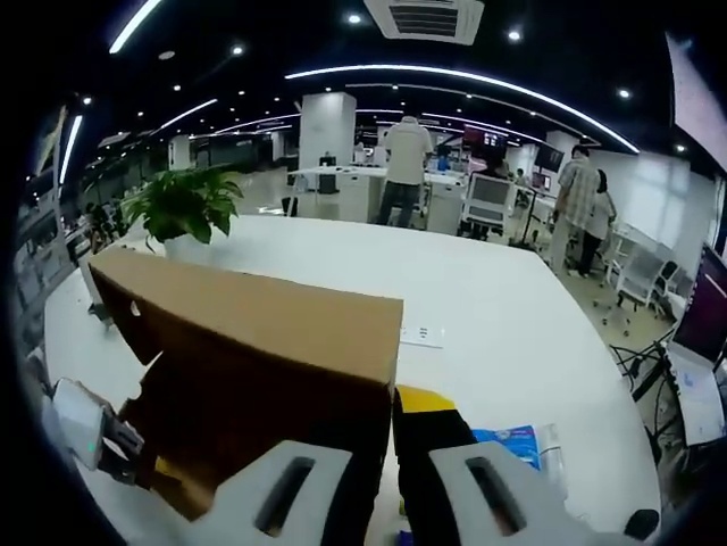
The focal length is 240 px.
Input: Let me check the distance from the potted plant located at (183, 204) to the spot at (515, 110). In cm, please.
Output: 646.4 cm
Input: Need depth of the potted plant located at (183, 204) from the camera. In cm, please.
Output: 42.0 cm
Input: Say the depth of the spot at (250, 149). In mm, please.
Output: 4992 mm
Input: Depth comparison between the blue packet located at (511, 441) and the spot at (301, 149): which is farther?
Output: The spot at (301, 149)
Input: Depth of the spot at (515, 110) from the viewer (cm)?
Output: 406.4 cm
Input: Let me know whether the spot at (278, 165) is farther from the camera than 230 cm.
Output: Yes
